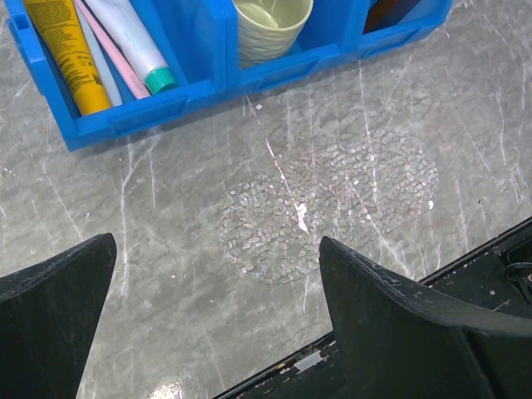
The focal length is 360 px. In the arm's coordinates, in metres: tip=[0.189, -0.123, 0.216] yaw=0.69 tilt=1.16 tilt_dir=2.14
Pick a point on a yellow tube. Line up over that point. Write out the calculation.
Yellow tube: at (92, 97)
Spot straight below the gripper: (164, 273)
Gap right in the image ~ -0.078 m
Gap up in the image ~ 0.154 m
Image right, in the arm's axes = (cos(yaw), sin(yaw)) = (cos(0.69), sin(0.69)) = (0.771, 0.637)
Image up, in the arm's axes = (-sin(yaw), cos(yaw)) = (-0.637, 0.771)
Move = gap right * image right + gap up * image up = -0.078 * (0.771, 0.637) + 0.154 * (-0.637, 0.771) = (-0.158, 0.069) m
Goal = tip + move = (0.189, -0.123) + (-0.158, 0.069) = (0.031, -0.054) m
Distance to move = sqrt((-0.158)**2 + 0.069**2) = 0.172 m
Lined up to begin with (within 0.02 m)? 0.172 >= 0.02, so no
